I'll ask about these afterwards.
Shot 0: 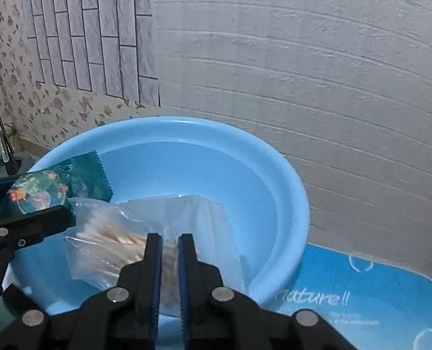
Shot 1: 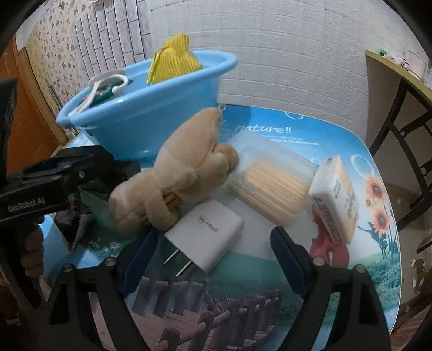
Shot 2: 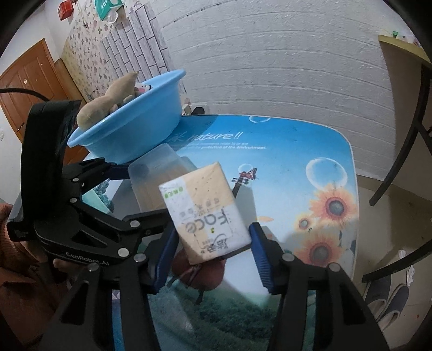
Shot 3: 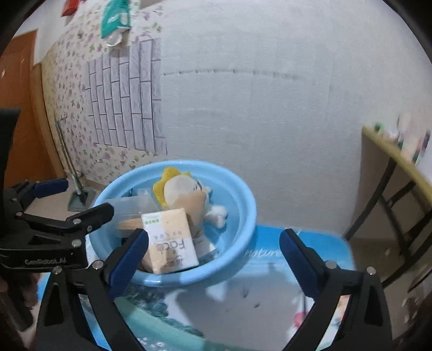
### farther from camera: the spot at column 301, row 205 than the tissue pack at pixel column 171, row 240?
yes

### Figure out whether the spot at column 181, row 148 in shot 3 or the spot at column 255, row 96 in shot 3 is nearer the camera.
the spot at column 255, row 96 in shot 3

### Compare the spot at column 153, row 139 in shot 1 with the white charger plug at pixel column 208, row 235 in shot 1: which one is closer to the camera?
the white charger plug at pixel column 208, row 235 in shot 1

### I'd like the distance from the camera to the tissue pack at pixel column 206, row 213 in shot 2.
roughly 0.108 m

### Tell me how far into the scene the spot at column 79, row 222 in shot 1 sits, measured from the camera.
roughly 0.115 m

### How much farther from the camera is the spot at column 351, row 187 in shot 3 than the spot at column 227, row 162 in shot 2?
0.410 m

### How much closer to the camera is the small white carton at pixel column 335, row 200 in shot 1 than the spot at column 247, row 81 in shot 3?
0.435 m

